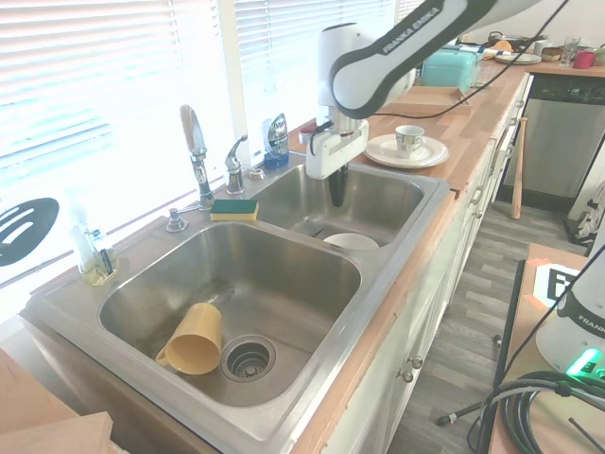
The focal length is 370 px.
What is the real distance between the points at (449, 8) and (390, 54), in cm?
8.7
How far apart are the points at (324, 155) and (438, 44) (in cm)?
26.3
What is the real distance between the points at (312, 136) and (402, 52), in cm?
21.1
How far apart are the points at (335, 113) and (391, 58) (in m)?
0.180
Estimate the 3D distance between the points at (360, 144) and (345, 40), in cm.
22.9
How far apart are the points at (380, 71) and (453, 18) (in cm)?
10.8
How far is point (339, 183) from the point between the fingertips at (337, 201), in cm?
5.6
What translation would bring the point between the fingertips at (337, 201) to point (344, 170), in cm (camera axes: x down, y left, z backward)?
-6.4, -1.0, 3.8
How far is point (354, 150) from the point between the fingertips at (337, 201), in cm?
11.7
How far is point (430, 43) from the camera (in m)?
0.492
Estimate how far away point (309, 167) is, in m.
0.701
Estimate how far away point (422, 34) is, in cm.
49.3
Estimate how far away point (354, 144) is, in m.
0.781
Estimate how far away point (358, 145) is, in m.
0.797
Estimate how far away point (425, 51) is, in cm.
50.0
